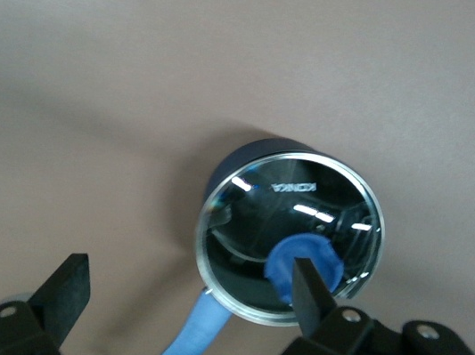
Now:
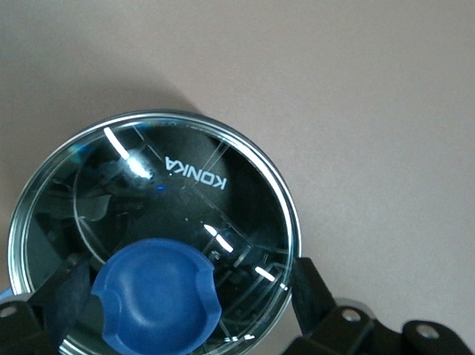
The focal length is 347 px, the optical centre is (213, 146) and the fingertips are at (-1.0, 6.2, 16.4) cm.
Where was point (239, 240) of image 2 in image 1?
[335, 212]
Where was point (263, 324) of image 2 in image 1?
[371, 262]
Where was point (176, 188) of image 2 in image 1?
[285, 200]
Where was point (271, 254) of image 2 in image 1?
[361, 211]
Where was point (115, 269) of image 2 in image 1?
[274, 260]
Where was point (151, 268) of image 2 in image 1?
[291, 252]
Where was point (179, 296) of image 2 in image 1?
[314, 263]
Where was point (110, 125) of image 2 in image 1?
[233, 176]
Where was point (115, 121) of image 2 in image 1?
[233, 175]
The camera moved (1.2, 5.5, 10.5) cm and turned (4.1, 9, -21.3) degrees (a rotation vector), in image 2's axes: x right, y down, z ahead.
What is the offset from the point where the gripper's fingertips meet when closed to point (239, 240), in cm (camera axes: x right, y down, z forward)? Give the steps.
In image 1: (335, 212)
Lens distortion: small, but the point shifts too little to triangulate reliably
Depth by eye ≈ 24.1 cm
Right of the camera = (x - centre x) × depth / focal length = (239 - 213) × 24.1 / 347 = 1.8 cm
Down from the camera = (y - centre y) × depth / focal length = (240 - 146) × 24.1 / 347 = 6.5 cm
Offset = (right, down, depth) - fingertips = (1.8, 6.5, 24.1) - (-1.0, 6.2, 16.4) = (2.8, 0.3, 7.7) cm
If I closed now, would that point be between the fingertips? no
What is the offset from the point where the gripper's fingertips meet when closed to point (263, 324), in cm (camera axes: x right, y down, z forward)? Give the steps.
In image 1: (371, 262)
Lens distortion: small
With the camera's turn undone = (371, 262) rotated by (-4.1, -9, 21.3) degrees = (259, 323)
Shift in x = 259 - 263 = -4 px, too small to triangulate
Depth by eye ≈ 22.4 cm
Right of the camera = (x - centre x) × depth / focal length = (263 - 213) × 22.4 / 347 = 3.2 cm
Down from the camera = (y - centre y) × depth / focal length = (324 - 146) × 22.4 / 347 = 11.5 cm
Offset = (right, down, depth) - fingertips = (3.2, 11.5, 22.4) - (-1.0, 6.2, 16.4) = (4.2, 5.3, 6.0) cm
If I closed now, would that point be between the fingertips? no
